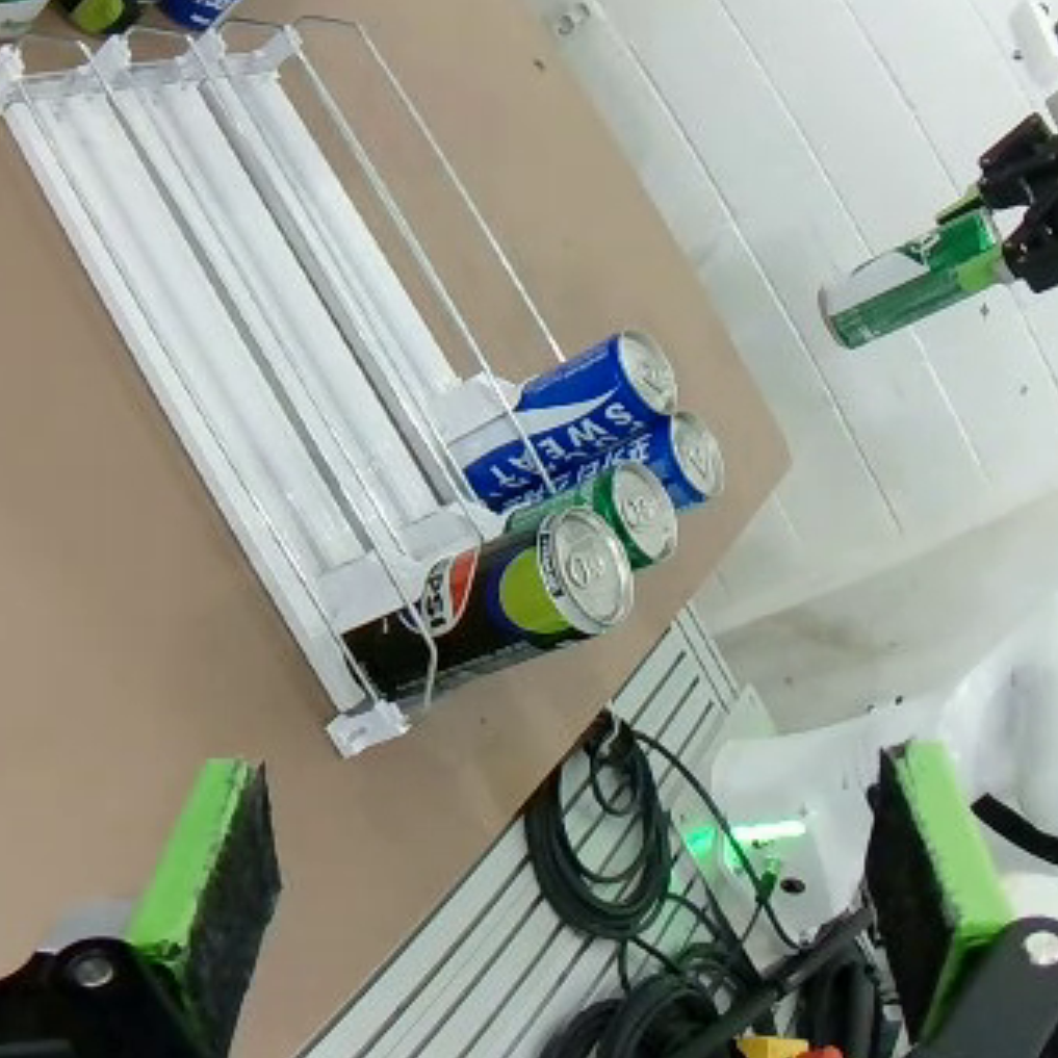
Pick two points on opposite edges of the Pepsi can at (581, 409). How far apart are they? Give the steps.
True size ≈ 13.5 cm
Edge pixels: (469, 485), (664, 355)
Size in the image = √((664 - 469)² + (485 - 355)²) = 234 px
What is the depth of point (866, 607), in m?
2.041
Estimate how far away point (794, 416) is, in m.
2.041
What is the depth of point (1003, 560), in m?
1.863
